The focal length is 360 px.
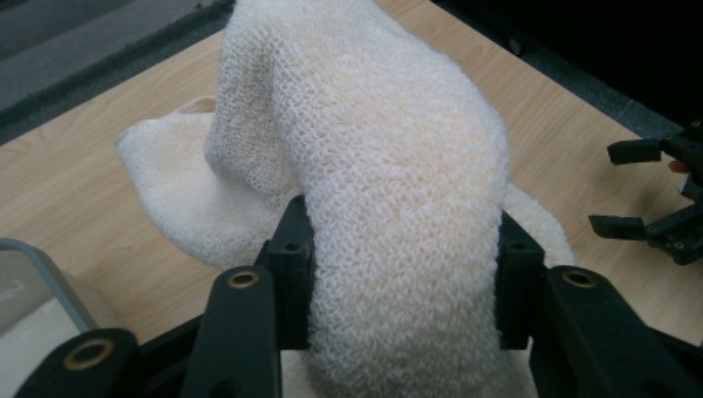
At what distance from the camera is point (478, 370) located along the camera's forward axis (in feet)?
0.252

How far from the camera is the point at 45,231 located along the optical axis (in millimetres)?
328

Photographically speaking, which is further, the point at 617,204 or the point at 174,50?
the point at 174,50

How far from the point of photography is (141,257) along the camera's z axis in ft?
1.051

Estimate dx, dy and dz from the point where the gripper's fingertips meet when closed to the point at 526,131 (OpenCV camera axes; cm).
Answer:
(18.8, -8.4, 29.3)

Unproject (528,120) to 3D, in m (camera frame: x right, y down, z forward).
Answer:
(0.204, -0.092, 0.415)

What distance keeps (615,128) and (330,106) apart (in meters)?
0.458

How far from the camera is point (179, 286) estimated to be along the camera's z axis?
31.1cm

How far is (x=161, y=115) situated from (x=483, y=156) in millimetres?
397

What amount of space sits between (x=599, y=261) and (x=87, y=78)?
57.47 inches

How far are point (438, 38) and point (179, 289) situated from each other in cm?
41.9

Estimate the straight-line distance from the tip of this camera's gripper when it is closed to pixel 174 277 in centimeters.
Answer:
26.6

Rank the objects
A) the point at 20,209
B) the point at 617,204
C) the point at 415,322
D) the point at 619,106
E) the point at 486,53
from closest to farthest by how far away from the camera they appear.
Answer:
the point at 415,322 < the point at 20,209 < the point at 617,204 < the point at 486,53 < the point at 619,106

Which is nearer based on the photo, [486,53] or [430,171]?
[430,171]

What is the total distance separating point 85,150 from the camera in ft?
1.205

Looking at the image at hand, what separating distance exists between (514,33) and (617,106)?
408mm

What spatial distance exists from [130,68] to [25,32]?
0.414 metres

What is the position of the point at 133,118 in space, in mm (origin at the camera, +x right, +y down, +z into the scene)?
(-236, -87, 387)

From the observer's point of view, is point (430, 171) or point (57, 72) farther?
point (57, 72)

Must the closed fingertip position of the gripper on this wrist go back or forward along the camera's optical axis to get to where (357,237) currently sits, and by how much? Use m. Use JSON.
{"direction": "back", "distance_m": 0.035}

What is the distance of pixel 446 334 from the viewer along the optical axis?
7.5cm

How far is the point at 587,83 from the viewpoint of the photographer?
117.8 centimetres

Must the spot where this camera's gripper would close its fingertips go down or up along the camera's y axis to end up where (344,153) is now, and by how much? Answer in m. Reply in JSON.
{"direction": "up", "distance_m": 0.018}

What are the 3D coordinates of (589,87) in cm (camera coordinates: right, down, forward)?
(77.9, -36.8, 117.1)

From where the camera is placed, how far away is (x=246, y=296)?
0.217ft

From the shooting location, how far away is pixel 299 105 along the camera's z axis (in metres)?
0.086

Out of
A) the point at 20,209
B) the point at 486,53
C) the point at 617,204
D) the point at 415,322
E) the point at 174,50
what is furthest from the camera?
the point at 174,50
